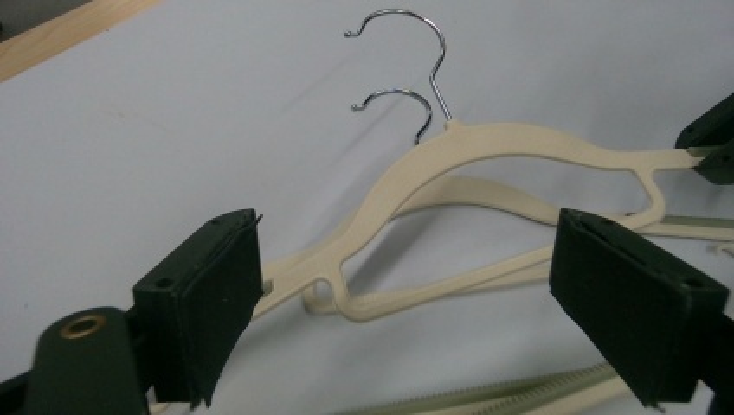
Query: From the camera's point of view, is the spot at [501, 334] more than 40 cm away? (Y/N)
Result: N
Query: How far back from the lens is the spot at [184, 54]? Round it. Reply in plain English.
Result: Roughly 29 cm from the viewpoint.
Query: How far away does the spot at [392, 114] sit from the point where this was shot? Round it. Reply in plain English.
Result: The camera is 25 cm from the spot at [392, 114].
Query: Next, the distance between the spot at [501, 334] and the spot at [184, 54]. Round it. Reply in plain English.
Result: ~29 cm
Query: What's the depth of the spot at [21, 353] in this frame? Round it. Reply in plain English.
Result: It's roughly 17 cm from the lens.
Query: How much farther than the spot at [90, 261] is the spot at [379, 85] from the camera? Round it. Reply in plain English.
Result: Close to 8 cm.
